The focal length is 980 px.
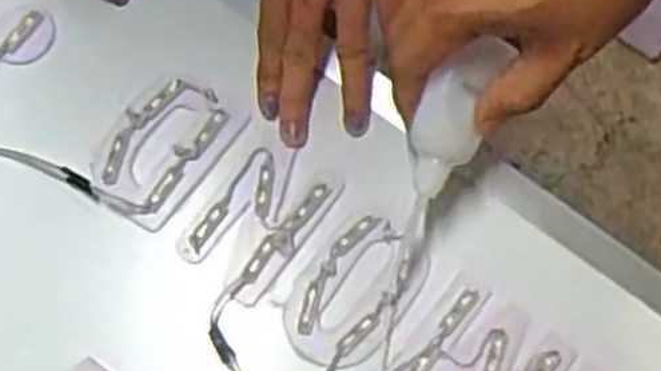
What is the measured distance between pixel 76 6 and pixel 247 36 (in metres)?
0.096

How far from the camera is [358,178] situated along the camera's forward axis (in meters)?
0.513

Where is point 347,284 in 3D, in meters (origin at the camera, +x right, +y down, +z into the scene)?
(0.009, 0.050, 0.497)

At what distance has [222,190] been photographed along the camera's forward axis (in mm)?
516

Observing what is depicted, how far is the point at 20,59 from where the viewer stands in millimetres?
526

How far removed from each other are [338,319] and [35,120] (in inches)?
7.51

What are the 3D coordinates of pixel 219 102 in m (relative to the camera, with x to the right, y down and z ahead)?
(-0.059, -0.045, 0.522)

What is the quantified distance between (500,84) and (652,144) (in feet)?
3.197

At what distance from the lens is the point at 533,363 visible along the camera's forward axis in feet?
1.598

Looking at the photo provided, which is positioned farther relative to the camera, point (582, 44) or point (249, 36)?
point (249, 36)

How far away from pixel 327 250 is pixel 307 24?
114 mm

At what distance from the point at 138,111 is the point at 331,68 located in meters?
0.106

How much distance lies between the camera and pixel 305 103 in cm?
51.4

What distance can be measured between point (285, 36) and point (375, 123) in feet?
0.222

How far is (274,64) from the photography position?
1.688ft

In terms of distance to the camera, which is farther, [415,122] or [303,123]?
[303,123]

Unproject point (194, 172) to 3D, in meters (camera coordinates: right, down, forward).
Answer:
(-0.072, -0.007, 0.514)

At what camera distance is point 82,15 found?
1.756 ft

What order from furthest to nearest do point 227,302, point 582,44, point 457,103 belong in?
1. point 227,302
2. point 457,103
3. point 582,44

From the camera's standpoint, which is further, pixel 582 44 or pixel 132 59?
pixel 132 59

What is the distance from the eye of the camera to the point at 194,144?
0.516 metres

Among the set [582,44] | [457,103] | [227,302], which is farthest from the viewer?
[227,302]

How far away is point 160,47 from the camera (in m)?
0.532
